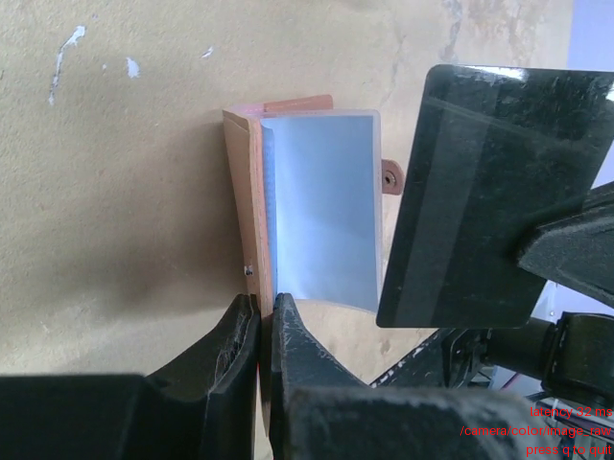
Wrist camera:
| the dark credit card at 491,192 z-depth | 118 millimetres |
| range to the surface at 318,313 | 265 millimetres |
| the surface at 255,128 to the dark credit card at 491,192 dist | 72 millimetres |
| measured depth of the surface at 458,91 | 103 millimetres |
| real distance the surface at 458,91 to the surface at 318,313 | 186 millimetres |
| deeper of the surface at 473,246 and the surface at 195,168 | the surface at 195,168 |
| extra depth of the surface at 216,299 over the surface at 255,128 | 76 millimetres |
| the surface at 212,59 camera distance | 183 millimetres |
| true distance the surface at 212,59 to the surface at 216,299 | 113 millimetres |
